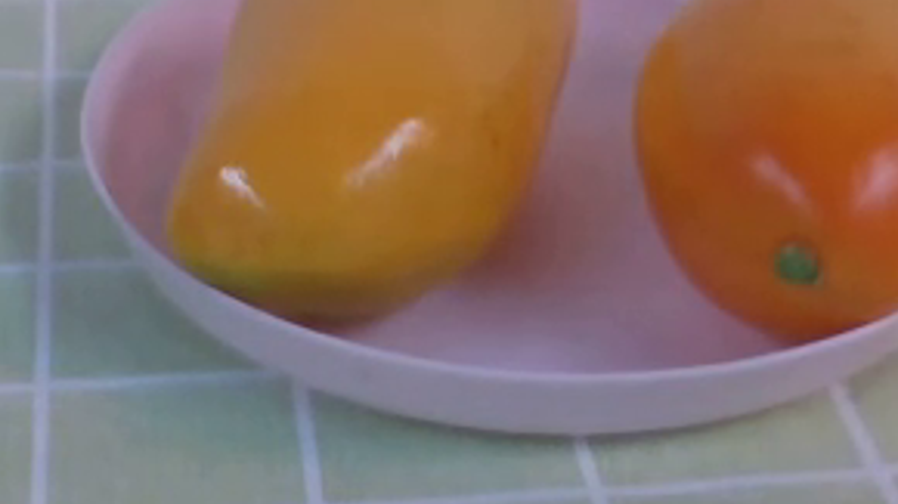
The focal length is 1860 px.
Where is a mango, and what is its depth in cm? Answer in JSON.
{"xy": [363, 153], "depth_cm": 32.5}
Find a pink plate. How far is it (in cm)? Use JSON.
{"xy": [589, 344], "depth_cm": 35.4}
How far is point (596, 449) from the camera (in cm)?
33.3
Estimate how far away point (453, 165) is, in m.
0.330
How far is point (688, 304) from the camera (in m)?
0.361
